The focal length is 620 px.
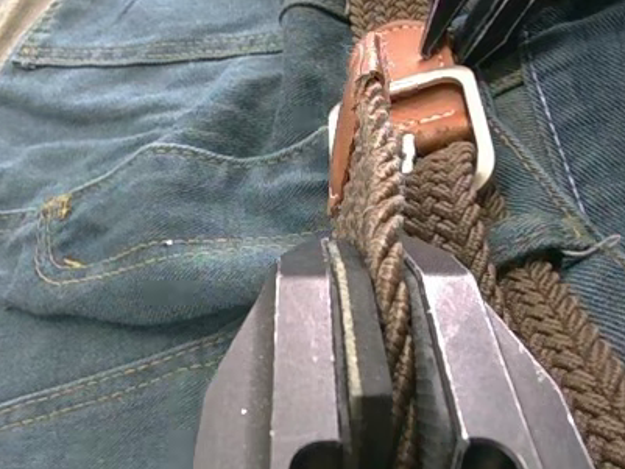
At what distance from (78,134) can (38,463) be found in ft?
0.442

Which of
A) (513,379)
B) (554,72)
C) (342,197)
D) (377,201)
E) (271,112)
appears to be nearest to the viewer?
(513,379)

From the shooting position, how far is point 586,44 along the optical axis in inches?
7.26

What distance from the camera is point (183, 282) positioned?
7.67 inches

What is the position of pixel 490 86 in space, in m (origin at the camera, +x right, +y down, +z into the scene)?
(0.054, -0.045, 0.189)

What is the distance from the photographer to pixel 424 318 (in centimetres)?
6.9

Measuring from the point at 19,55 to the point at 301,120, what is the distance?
0.618 feet

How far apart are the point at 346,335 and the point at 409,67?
0.116m

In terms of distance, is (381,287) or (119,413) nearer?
(381,287)

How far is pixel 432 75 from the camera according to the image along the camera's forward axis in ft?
0.490

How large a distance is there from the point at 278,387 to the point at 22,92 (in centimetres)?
28.4

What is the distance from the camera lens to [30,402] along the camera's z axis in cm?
20.5

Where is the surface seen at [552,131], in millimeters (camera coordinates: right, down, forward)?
(68, -29, 174)

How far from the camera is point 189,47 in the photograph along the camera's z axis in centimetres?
26.9

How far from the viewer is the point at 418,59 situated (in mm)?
171

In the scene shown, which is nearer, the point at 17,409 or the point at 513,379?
the point at 513,379

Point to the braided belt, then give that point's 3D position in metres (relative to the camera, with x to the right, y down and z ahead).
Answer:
(376, 201), at (0.009, -0.005, 0.085)

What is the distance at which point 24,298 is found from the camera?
221 mm
